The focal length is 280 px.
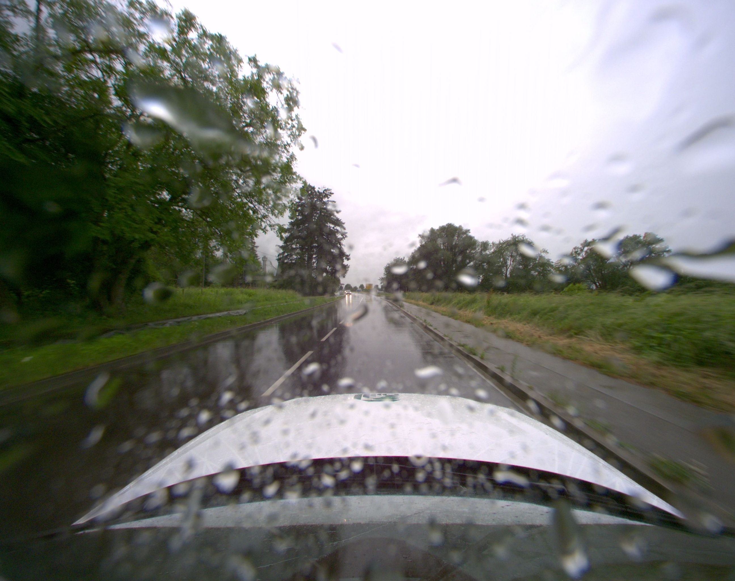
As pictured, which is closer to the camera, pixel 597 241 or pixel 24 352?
pixel 24 352

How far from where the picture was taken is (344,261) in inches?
2376

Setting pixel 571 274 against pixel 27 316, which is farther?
pixel 571 274

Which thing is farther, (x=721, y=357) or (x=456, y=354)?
(x=456, y=354)

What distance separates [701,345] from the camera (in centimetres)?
453

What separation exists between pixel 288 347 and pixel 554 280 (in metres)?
81.6

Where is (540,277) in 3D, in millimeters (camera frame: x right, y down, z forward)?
(38460, -2640, 62915)

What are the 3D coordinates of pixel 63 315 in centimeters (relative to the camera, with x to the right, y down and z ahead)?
(-1188, 101, 1057)

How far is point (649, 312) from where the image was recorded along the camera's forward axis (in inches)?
233

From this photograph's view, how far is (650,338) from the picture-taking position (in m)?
5.17

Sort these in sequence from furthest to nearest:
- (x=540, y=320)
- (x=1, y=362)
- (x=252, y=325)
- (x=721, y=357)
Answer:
(x=252, y=325) > (x=540, y=320) > (x=1, y=362) > (x=721, y=357)

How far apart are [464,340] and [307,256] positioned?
59739mm

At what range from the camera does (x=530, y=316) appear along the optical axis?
986 centimetres

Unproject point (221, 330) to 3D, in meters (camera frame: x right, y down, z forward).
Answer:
(-5.50, 1.48, 10.02)

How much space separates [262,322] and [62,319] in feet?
22.0

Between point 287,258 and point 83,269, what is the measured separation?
4823 centimetres

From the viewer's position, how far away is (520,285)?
64.2m

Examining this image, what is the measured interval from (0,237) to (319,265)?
50.4 meters

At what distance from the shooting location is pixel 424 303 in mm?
25632

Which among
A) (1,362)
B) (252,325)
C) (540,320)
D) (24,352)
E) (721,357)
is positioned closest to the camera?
(721,357)

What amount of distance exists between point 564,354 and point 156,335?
10070 millimetres

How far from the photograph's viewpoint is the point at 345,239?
5958 centimetres

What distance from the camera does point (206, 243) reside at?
15972 mm
